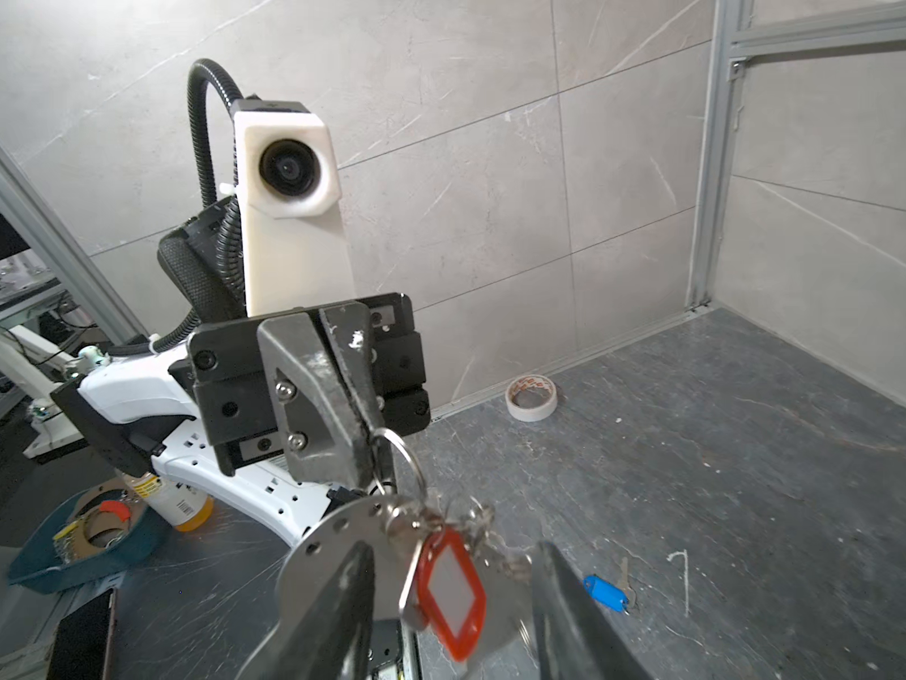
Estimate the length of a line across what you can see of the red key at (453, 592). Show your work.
Physical span ≈ 1.8 cm
Endpoints: (419, 607), (480, 581)
Span in pixels = √((480 − 419)² + (607 − 581)²) = 66 px
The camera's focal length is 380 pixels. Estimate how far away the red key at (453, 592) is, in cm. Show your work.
Distance from the camera = focal length × physical span ÷ span in pixels = 380 × 1.8 ÷ 66 = 10.4 cm
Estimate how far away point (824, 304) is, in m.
0.603
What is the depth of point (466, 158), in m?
0.609
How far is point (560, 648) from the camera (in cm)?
6.9
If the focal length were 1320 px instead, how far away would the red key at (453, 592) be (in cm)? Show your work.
Distance from the camera = focal length × physical span ÷ span in pixels = 1320 × 1.8 ÷ 66 = 36.0 cm
